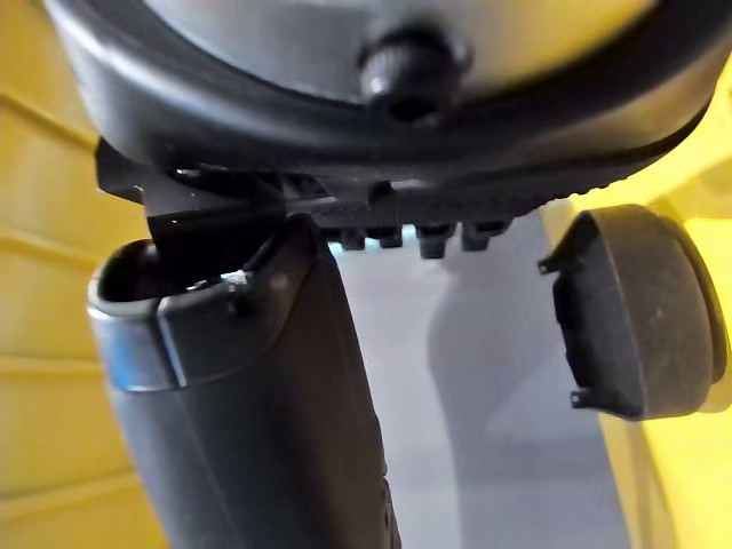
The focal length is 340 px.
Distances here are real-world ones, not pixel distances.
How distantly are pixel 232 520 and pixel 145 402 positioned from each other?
0.090 ft

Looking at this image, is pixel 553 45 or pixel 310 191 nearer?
pixel 553 45

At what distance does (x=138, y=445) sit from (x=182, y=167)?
0.050 m

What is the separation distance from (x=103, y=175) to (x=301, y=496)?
75 millimetres

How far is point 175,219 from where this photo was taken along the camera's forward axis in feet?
0.224

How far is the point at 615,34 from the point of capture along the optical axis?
0.049 metres

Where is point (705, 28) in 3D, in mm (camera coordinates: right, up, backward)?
(49, 38, -50)

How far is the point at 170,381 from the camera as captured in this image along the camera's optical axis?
0.184ft

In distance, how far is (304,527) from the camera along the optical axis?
72mm

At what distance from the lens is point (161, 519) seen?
67mm

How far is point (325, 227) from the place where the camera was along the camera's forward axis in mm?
90

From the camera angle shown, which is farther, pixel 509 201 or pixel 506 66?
pixel 509 201

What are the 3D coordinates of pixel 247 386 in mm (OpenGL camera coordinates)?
(-22, -18, -60)

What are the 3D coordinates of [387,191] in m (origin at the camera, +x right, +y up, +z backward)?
(0.003, 0.019, -0.073)

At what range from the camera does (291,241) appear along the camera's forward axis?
0.069 m

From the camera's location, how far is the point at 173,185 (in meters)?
0.068

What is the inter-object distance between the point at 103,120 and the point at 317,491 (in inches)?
3.08

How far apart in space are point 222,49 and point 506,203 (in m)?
0.058

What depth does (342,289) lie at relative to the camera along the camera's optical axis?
83mm

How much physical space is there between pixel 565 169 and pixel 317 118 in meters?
0.045

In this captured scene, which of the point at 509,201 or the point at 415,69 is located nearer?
the point at 415,69
